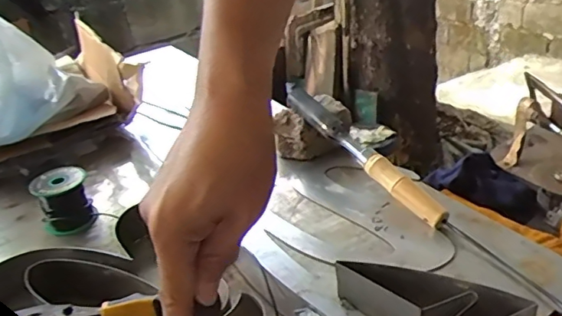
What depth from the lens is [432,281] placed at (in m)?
0.478

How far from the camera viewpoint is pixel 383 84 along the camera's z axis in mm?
1739

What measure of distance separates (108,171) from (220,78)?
1.972ft

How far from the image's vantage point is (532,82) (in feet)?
3.436

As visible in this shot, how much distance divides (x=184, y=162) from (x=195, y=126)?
0.071 ft

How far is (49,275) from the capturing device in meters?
0.553

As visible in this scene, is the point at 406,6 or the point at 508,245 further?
the point at 406,6

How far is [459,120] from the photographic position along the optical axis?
2.200m

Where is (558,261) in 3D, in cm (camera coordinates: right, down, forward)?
(29.0, 10.8, 54.2)

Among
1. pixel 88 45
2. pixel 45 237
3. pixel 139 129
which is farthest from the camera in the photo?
pixel 88 45

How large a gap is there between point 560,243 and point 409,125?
41.25 inches

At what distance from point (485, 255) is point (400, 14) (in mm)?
1278

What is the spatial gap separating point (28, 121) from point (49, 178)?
0.173 metres

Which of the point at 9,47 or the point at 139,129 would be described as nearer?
the point at 9,47

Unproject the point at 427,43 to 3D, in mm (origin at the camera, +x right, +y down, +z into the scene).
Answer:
(502, -392, 1779)

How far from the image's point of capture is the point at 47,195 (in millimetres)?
662

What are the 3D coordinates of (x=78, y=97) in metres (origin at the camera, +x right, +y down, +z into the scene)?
(-0.356, -0.107, 0.914)

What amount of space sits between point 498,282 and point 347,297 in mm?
155

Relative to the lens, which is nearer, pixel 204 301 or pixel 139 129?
pixel 204 301

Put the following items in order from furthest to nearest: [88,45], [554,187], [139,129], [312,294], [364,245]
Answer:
[88,45], [139,129], [554,187], [364,245], [312,294]

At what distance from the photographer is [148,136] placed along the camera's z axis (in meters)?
0.926

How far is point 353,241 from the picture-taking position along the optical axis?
0.617 meters

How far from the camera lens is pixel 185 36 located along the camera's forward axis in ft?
7.035
